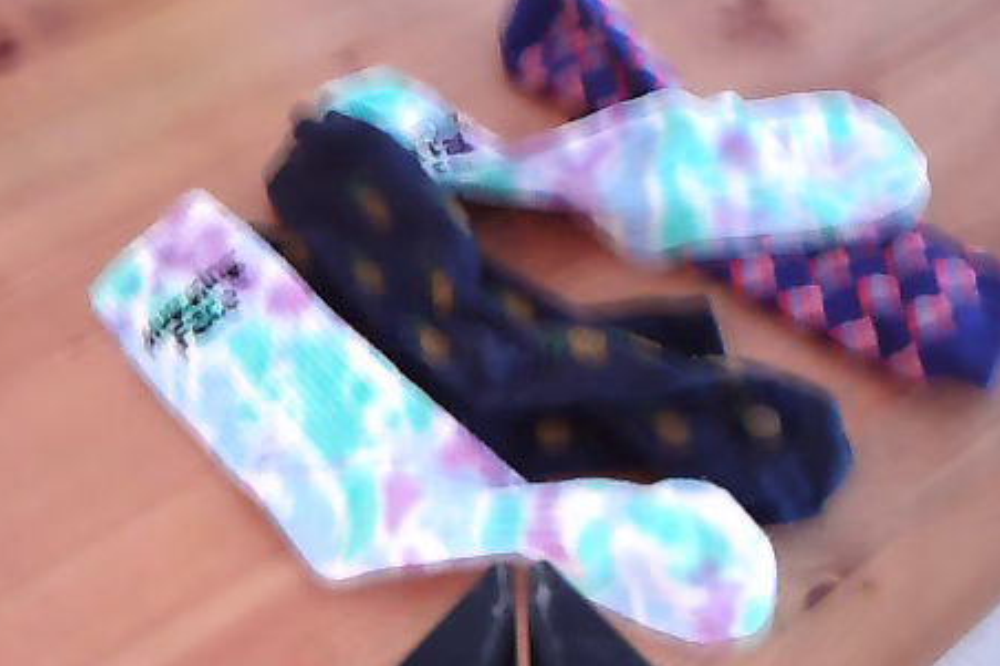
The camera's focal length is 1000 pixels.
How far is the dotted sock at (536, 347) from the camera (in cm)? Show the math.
Real size ≈ 25.8 cm
Edge pixels: (270, 201), (825, 506)
Size in pixels = √((825 − 270)² + (506 − 201)²) = 633 px
Depth = focal length × real size ÷ size in pixels = 1000 × 25.8 ÷ 633 = 40.8 cm
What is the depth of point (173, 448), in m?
0.404
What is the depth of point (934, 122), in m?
0.498
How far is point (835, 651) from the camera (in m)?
0.379
